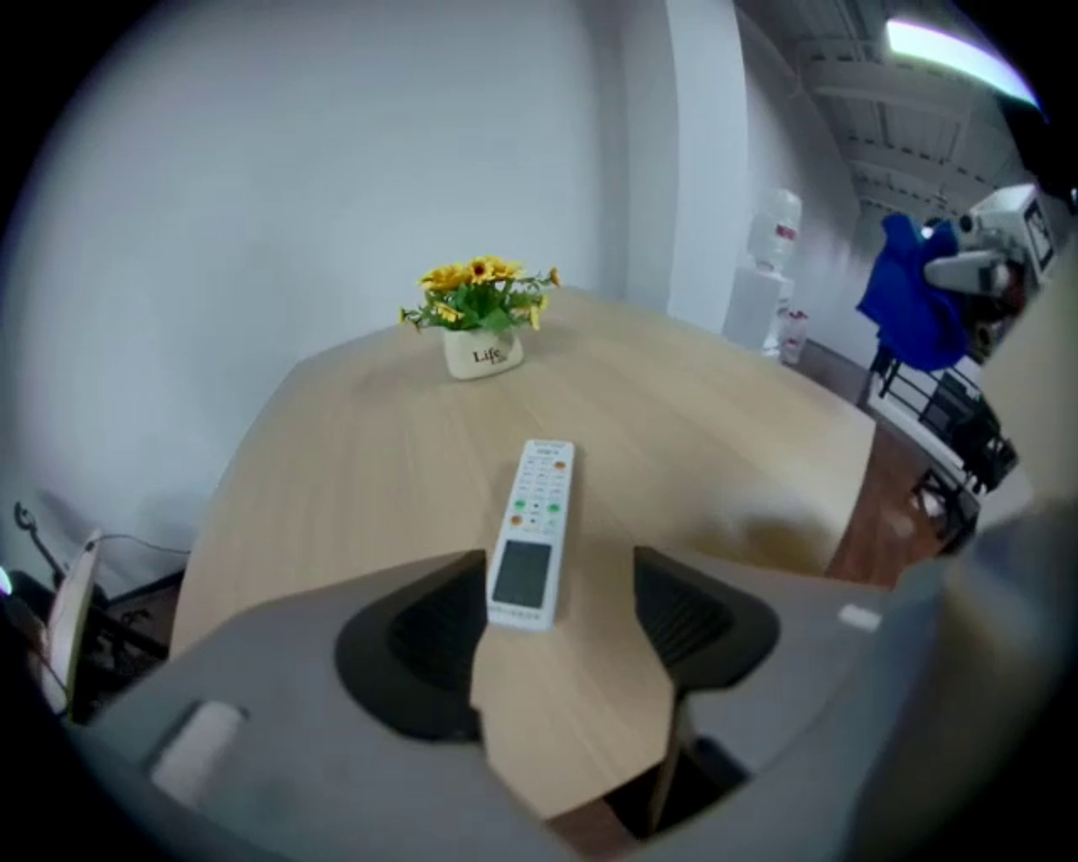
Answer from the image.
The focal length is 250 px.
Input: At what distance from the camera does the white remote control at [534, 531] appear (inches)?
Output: 6.9
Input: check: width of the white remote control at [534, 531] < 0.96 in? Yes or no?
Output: no
